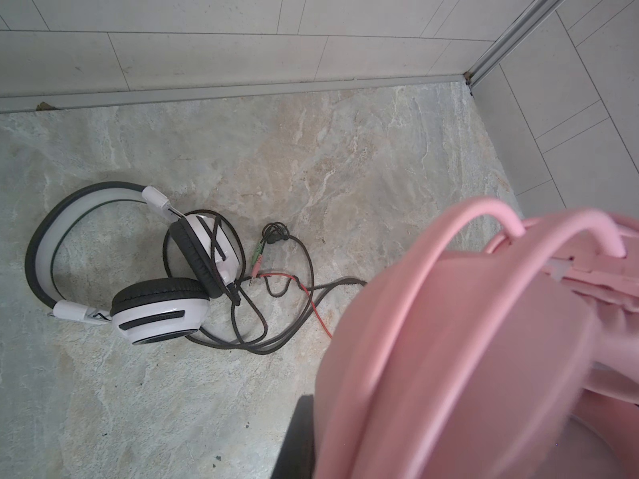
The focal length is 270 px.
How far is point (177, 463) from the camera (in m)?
0.331
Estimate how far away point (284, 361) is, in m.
0.396
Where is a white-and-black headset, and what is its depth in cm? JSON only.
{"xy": [157, 310], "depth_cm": 27.1}
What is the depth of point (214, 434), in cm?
34.9
